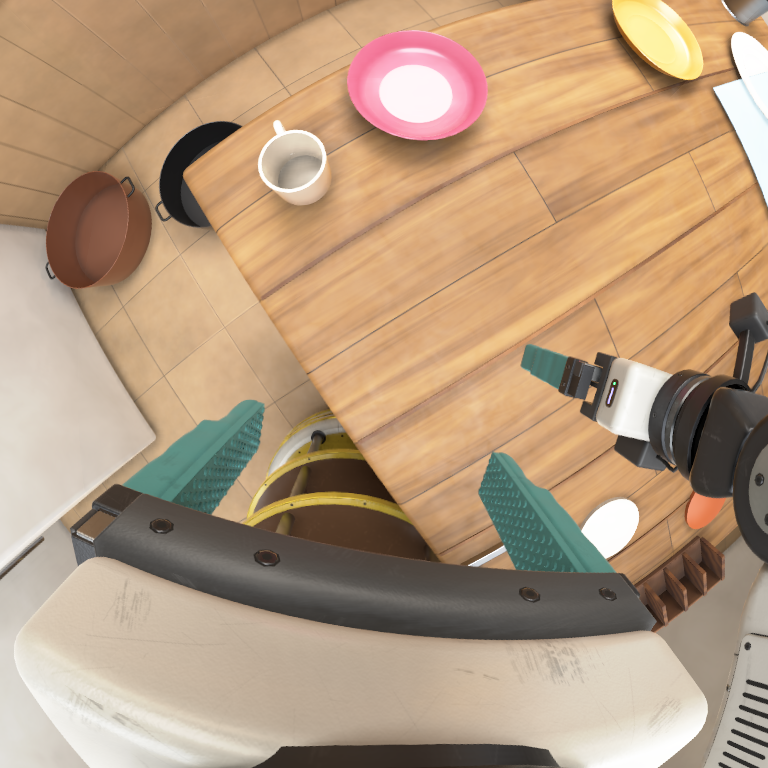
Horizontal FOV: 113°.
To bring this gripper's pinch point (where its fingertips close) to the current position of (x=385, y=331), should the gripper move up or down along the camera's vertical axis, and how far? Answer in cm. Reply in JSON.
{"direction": "up", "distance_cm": 10.7}

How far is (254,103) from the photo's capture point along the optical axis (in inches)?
44.28

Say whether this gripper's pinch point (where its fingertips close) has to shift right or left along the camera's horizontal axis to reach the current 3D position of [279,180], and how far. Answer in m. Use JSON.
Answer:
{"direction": "left", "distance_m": 0.147}

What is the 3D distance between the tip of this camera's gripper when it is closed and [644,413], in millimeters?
173

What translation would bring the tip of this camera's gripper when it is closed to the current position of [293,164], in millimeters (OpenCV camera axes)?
(-127, -349, 308)

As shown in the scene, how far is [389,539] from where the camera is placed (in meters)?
0.76

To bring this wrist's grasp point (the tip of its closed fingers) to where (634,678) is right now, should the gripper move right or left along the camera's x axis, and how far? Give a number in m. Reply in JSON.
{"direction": "right", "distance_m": 0.045}

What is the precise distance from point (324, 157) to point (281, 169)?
0.11 metres

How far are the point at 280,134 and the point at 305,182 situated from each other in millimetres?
96

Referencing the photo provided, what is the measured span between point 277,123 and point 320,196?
0.402 ft

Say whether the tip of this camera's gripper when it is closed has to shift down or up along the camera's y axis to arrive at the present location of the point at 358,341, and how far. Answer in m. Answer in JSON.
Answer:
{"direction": "up", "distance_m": 0.093}

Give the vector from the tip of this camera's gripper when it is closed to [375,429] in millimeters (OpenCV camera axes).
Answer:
(-9, 37, 406)

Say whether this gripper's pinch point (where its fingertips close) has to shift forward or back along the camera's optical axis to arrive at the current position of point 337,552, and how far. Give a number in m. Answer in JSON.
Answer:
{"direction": "back", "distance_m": 0.114}

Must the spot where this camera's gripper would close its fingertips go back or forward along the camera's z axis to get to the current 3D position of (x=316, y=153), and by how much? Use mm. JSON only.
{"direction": "forward", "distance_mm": 287}

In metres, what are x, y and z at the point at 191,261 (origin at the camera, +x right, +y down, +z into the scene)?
(-0.701, -0.446, 1.255)

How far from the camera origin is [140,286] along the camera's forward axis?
1266mm

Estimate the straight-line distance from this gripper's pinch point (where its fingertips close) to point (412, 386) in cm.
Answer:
39.6

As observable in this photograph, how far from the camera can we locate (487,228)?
525mm

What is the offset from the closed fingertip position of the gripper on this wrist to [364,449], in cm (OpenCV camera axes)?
(-2.6, 6.9, 41.4)

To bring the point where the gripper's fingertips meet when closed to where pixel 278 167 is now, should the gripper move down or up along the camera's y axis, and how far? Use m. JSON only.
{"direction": "up", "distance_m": 0.338}
